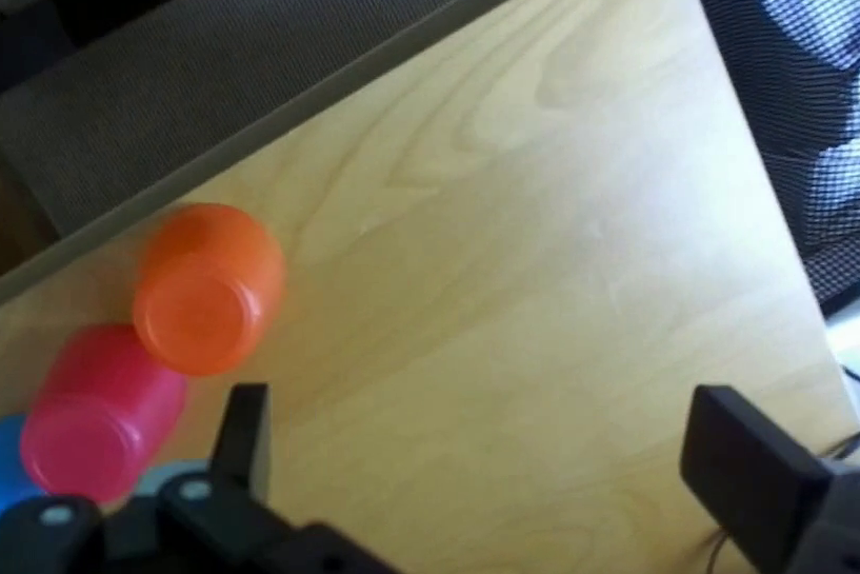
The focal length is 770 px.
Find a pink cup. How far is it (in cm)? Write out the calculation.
Pixel: (110, 398)
Endpoints: (44, 381), (156, 451)
Apparent span = √((156 - 44)² + (451 - 381)²) = 132 px
Real span ≈ 6.3 cm
Distance = focal length × real span / apparent span = 770 × 6.3 / 132 = 36.8 cm
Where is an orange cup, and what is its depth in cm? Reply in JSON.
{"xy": [213, 264], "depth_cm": 33.0}
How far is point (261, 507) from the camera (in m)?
0.11
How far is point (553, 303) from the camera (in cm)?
43.2
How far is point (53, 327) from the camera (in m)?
0.42
